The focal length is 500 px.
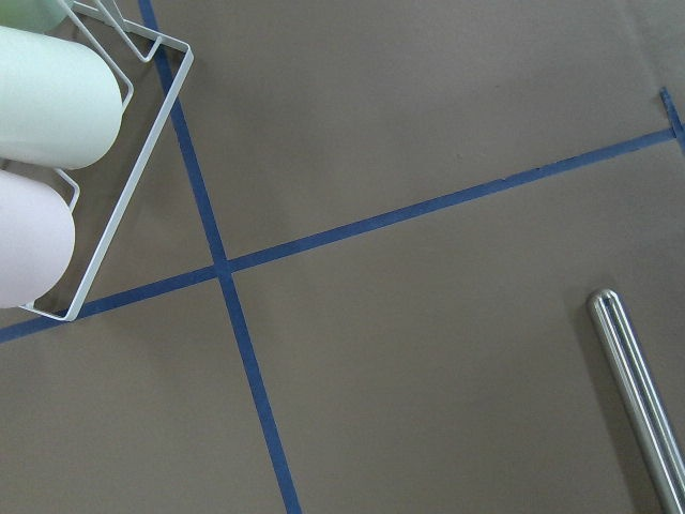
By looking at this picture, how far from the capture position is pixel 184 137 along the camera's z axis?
385mm

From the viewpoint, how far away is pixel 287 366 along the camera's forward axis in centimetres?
36.6

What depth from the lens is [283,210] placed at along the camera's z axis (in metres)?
0.384

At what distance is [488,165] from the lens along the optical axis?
404mm

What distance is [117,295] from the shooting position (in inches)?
14.29

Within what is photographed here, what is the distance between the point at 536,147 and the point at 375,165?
0.136 m

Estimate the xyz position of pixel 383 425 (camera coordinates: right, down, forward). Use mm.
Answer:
(30, 122, 366)

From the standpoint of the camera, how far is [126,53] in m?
0.390

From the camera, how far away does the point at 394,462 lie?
362 millimetres

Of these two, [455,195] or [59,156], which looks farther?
[455,195]

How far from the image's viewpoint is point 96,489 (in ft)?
1.119

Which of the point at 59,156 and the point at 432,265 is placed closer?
the point at 59,156

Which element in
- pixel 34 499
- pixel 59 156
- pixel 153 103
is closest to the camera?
pixel 59 156

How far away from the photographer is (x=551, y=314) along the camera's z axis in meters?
0.390

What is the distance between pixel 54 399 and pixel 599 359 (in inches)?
15.95

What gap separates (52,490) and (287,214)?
25.2 cm

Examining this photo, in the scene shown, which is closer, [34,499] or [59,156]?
[59,156]

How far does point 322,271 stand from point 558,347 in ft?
0.629

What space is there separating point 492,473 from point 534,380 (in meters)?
0.076

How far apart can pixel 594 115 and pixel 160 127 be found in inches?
14.02

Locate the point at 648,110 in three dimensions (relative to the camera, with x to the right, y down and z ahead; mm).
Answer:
(262, -128, 425)

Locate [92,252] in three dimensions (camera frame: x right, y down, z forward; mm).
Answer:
(-183, -6, 364)

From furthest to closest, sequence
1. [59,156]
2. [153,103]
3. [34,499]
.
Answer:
1. [153,103]
2. [34,499]
3. [59,156]
